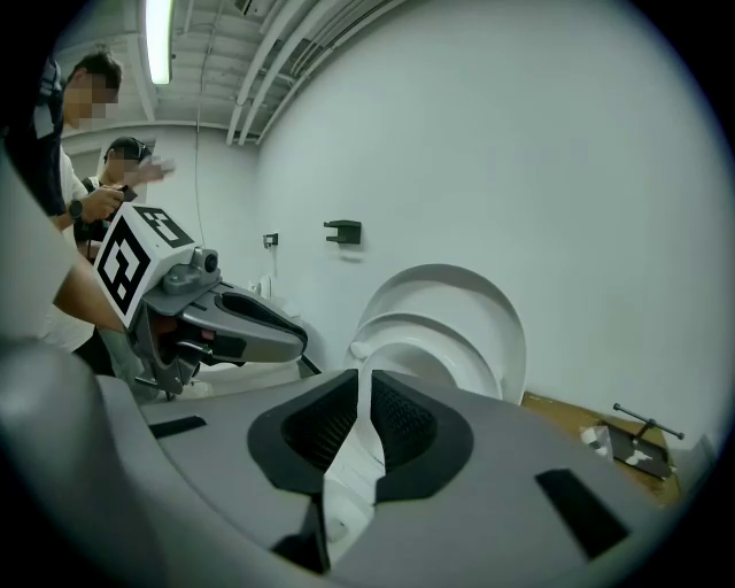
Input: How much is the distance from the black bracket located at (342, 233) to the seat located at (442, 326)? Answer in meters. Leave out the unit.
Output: 0.70
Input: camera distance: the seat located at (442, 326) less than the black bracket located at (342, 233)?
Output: Yes.
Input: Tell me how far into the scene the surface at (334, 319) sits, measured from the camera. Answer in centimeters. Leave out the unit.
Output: 100
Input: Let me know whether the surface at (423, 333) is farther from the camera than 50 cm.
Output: No.
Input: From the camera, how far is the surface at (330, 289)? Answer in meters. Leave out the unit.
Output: 1.00
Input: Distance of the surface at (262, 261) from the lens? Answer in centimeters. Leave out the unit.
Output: 200
